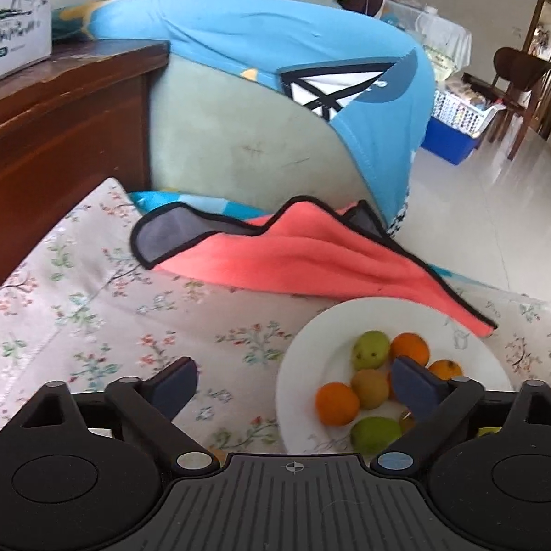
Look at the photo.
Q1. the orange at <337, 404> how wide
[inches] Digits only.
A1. 1.2

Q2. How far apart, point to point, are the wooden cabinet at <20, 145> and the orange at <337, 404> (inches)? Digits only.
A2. 11.8

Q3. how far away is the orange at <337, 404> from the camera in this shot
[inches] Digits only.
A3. 8.1

